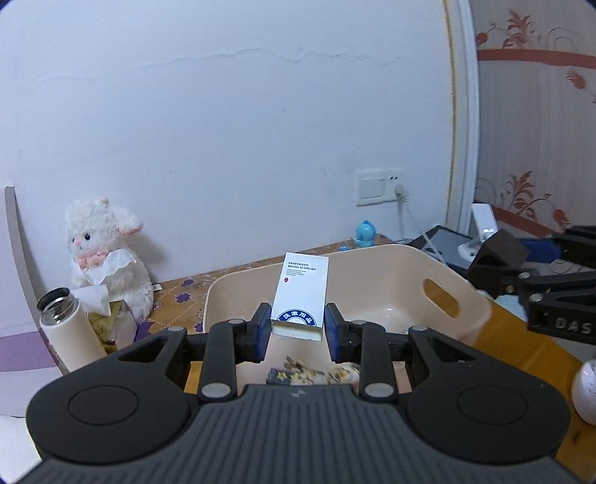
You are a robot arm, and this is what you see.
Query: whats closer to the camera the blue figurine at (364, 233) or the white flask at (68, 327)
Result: white flask
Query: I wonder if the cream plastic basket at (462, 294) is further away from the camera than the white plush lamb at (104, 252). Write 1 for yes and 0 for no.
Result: 0
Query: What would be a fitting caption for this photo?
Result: Robot gripper holding a small carton over a basin
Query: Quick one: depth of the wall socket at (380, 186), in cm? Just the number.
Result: 68.5
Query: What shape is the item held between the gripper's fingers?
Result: It is a rectangular box.
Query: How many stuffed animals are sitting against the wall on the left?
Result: There is one stuffed animal.
